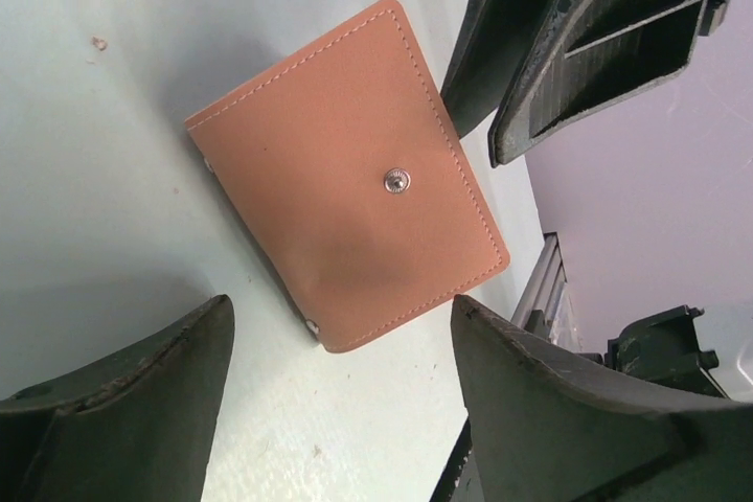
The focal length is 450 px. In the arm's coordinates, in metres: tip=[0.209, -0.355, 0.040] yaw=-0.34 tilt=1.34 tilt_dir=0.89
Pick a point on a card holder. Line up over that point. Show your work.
Card holder: at (329, 146)
Going straight down, the gripper lands at: (265, 315)
Offset right in the image ≈ -0.016 m (as if seen from straight overhead; perspective puts the point's pixel right of the landing spot)
Offset up in the image ≈ 0.049 m
Image right, in the arm's axes = (cos(yaw), sin(yaw)) = (cos(-0.34), sin(-0.34)) = (0.943, -0.333)
Image up, in the arm's axes = (-sin(yaw), cos(yaw)) = (0.333, 0.943)
Move = offset right × image right + offset up × image up = -0.016 × (0.943, -0.333) + 0.049 × (0.333, 0.943) = (0.001, 0.052) m
New position = tip + move = (0.209, -0.355) + (0.001, 0.052) = (0.210, -0.303) m
Length of the move = √(0.001² + 0.052²) = 0.052 m
Lined up already (within 0.02 m)? 0.052 ≥ 0.02, so no
